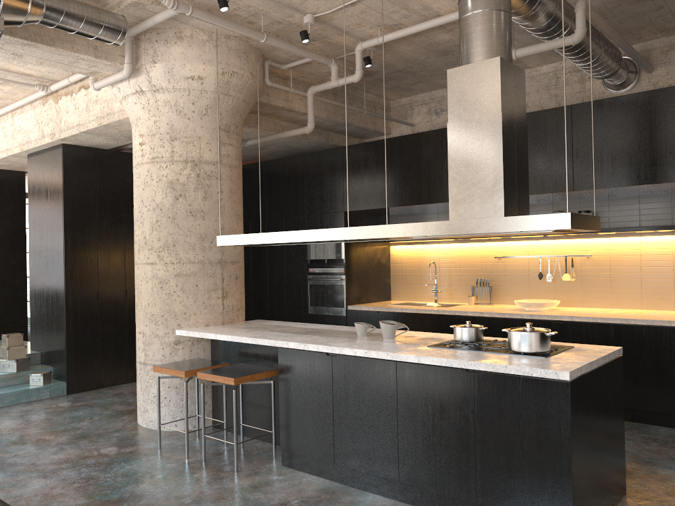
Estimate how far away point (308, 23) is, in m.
5.288
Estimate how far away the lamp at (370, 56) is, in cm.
606.5
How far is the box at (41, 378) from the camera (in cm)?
692.0
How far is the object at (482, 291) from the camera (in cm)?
729.1
